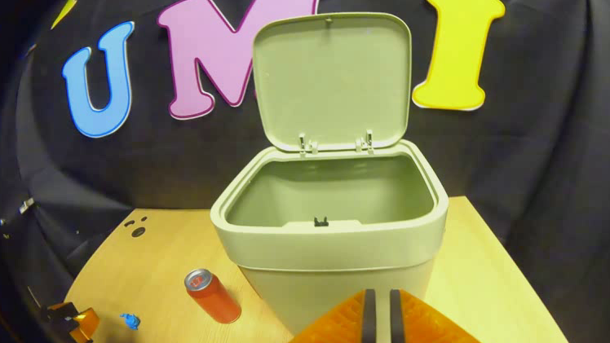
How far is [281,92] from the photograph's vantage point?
0.320 metres

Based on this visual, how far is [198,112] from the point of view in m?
0.518

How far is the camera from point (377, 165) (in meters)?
0.348

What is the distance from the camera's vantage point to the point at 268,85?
1.039 feet

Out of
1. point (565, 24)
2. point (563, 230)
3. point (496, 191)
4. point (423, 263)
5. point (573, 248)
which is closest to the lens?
point (423, 263)

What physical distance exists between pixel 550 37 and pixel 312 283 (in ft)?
2.147

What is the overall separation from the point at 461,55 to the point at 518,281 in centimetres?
49.5

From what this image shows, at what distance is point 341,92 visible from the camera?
0.310m

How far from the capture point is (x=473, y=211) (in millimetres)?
534

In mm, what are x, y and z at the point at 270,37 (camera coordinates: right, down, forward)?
(-55, -184, 284)

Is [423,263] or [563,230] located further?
[563,230]

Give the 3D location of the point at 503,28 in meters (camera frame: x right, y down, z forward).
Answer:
(0.345, -0.327, 0.320)

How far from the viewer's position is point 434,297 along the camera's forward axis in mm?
348

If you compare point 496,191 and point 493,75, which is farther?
point 496,191

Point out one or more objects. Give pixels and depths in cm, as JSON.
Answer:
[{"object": "can", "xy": [212, 296], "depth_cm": 35.1}, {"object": "bin", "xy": [332, 239], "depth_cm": 17.5}]

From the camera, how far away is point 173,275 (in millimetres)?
511

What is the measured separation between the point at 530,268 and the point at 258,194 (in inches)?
29.56

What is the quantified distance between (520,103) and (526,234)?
0.429 metres
